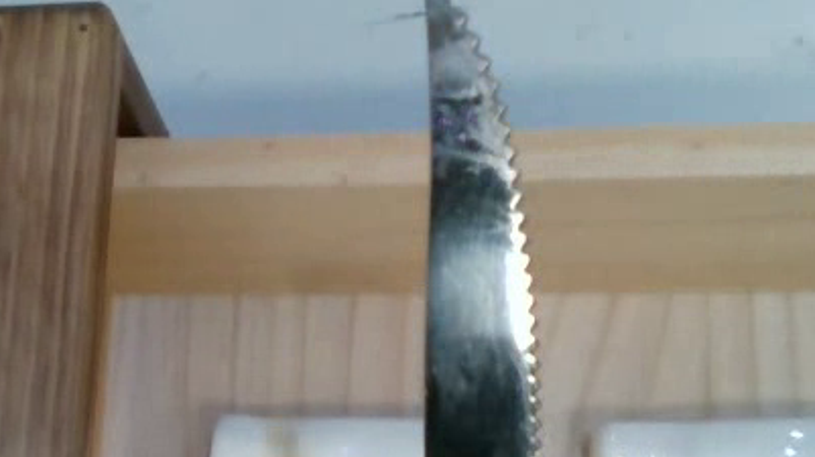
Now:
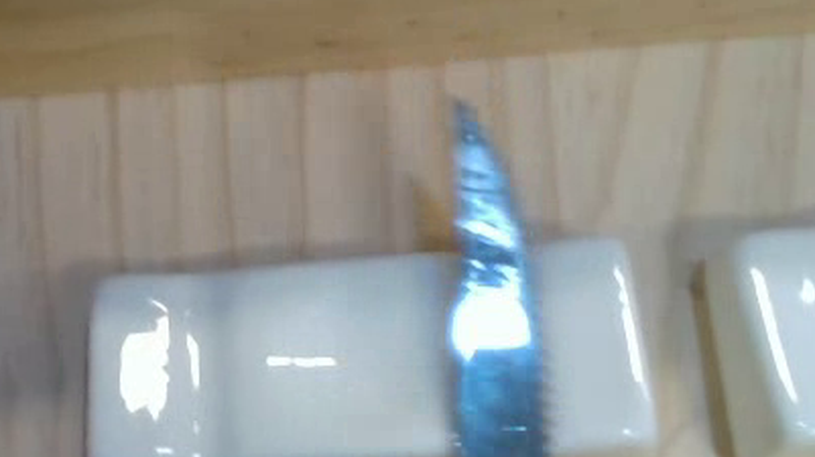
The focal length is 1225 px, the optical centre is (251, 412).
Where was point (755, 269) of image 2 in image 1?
[612, 444]
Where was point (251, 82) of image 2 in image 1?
[322, 296]
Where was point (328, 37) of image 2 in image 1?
[369, 278]
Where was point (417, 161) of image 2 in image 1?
[421, 355]
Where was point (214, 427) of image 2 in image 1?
out of view
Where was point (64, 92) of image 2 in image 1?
[206, 295]
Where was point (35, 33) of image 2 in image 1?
[193, 268]
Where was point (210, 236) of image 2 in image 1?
[289, 391]
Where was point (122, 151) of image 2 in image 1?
[239, 334]
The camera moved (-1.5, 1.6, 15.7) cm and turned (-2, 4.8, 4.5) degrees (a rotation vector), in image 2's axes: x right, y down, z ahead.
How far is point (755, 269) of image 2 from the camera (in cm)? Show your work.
In image 1: (612, 444)
Lens distortion: small
Corrected for the turn = (612, 444) rotated by (2, -4.8, -4.5) degrees = (503, 377)
Shift in x = 503 - 755 = -252 px
Pixels from centre = 503 - 251 = 252 px
Depth = (focal length · move right - pixels from centre · move ahead) / shift = (1225 · (-1.5) - 252 · 15.7) / (-252) = (-1837.5 - 3956.4) / (-252) = -5793.9 / (-252) = 23.0 cm
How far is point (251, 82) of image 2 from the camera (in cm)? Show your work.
In image 1: (322, 296)
Lens distortion: small
Corrected for the turn = (322, 296) rotated by (2, -4.8, -4.5) degrees = (208, 252)
Shift in y = 252 - 82 = 170 px
Pixels from centre = 252 - 412 = -160 px
Depth = (focal length · move down - pixels from centre · move ahead) / shift = (1225 · 1.6 - (-160) · 15.7) / 170 = (1960 - (-2512)) / 170 = 4472 / 170 = 26.3 cm
